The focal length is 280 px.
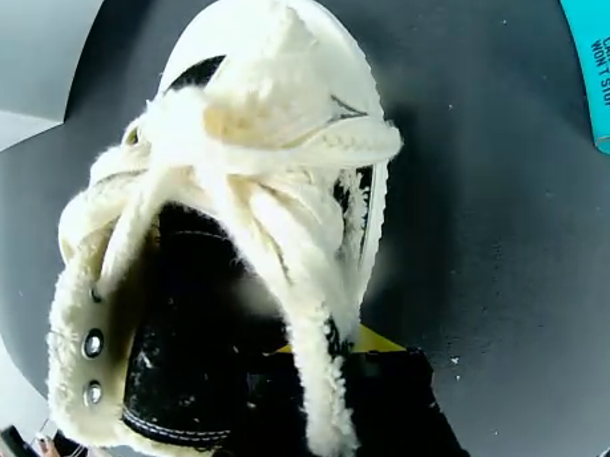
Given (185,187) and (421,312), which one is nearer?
(185,187)

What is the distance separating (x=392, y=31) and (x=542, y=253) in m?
0.147

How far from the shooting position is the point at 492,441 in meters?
0.129

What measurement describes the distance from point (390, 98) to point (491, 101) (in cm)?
5.6

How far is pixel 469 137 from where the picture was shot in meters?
0.115

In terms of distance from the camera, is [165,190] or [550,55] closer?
[165,190]

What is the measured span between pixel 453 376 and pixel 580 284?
0.103 m

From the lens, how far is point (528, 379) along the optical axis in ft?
0.396

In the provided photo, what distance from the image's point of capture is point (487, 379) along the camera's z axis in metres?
0.125

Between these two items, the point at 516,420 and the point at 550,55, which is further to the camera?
the point at 516,420

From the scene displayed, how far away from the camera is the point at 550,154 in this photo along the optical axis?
0.349 feet

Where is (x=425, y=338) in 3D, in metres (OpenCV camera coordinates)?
(0.061, 0.058, 0.128)

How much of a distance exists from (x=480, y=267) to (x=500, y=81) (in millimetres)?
102

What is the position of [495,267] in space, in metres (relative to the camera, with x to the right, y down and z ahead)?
(0.097, 0.021, 0.119)

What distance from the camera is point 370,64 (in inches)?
4.67

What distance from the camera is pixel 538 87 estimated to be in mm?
103

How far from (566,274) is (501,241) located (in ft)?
0.196

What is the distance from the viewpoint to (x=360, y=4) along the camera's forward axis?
115mm

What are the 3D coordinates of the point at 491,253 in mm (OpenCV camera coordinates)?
(93, 13, 119)

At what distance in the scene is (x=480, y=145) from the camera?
0.114 meters

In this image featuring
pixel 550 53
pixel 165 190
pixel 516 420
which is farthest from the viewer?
pixel 516 420

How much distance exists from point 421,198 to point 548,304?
0.352 feet

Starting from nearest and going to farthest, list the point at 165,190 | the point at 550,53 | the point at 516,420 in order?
the point at 165,190, the point at 550,53, the point at 516,420
